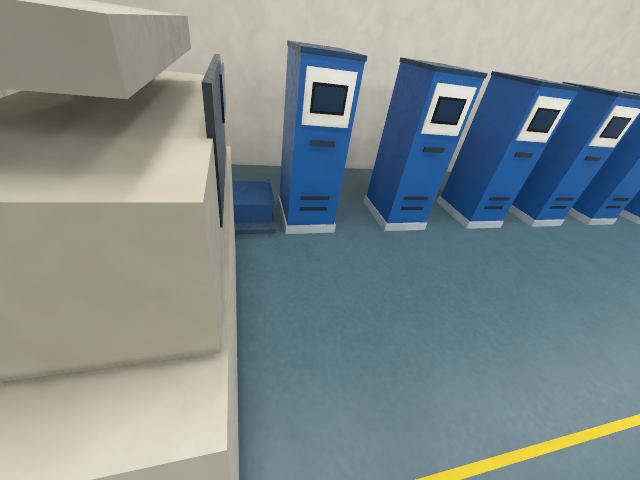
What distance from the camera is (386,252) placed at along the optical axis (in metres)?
3.679

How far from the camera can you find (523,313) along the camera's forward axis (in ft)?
10.200

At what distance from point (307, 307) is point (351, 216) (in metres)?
1.908

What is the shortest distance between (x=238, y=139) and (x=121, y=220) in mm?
4788

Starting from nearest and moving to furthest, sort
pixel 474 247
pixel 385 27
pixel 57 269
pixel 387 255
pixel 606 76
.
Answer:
pixel 57 269
pixel 387 255
pixel 474 247
pixel 385 27
pixel 606 76

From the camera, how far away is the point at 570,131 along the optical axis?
420.6 centimetres

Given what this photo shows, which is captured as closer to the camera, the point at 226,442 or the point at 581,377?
the point at 226,442

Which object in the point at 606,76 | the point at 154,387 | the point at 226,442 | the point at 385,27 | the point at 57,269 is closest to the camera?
the point at 57,269

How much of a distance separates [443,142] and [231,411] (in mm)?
3509

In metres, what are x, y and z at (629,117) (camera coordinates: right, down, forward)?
(4.183, -1.656, 3.907)

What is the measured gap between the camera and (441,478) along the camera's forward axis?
1.808 meters

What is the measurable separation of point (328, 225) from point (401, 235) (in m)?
1.071

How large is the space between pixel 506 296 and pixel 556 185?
2375 mm

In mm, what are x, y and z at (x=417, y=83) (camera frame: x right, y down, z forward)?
(1098, -1762, 3255)

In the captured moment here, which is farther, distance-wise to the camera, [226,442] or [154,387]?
[154,387]

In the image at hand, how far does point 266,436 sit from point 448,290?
2.367 m

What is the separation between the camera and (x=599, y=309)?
332.9 cm

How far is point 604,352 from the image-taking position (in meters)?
2.818

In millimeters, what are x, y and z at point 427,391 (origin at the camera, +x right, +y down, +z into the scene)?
(840, 1184, 2259)

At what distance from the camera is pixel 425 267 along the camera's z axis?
3534mm

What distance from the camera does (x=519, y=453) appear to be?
1983mm

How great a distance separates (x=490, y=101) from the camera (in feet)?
13.050

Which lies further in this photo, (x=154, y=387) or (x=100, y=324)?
(x=154, y=387)
